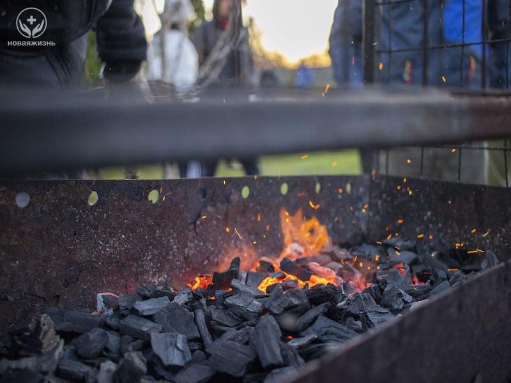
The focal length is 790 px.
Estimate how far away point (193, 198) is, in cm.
140.2
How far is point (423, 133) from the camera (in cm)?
79.9
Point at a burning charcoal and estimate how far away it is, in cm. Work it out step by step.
Pixel: (267, 342)
Edge pixels: (264, 316), (271, 366)
Size in pixels = sqrt((271 - 264)^2 + (366 - 316)^2) = 50 px
True size: about 7.0 cm
Depth = focal length * true size / size in pixels = 790 * 7.0 / 50 = 110.6 cm
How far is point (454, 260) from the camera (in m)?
1.490
